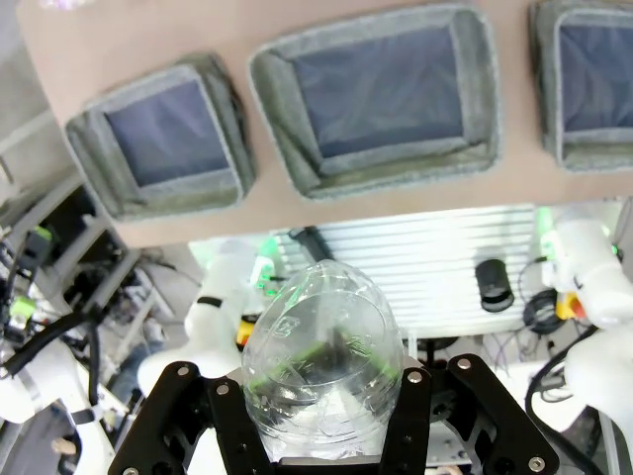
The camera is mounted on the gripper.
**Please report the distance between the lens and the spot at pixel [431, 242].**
0.78 meters.

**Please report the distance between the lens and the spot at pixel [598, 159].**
0.39 meters.

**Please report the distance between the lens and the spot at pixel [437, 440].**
1.02 meters.

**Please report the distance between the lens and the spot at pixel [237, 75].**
0.48 meters.

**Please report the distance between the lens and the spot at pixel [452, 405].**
0.10 meters.

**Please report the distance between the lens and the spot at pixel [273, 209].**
0.62 meters.

